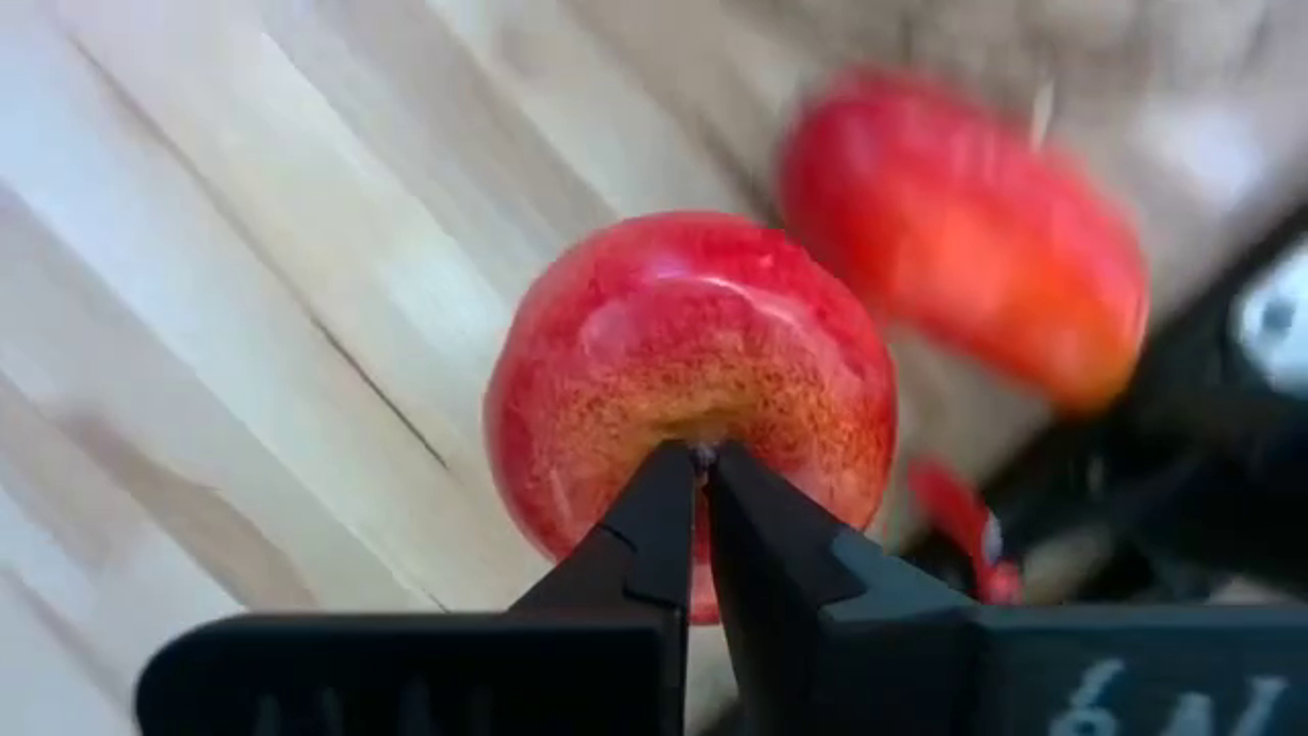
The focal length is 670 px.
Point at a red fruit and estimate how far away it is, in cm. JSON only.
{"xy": [691, 389], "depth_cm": 10.7}
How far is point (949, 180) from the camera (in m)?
0.191
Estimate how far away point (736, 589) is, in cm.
8.4
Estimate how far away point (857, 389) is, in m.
0.111
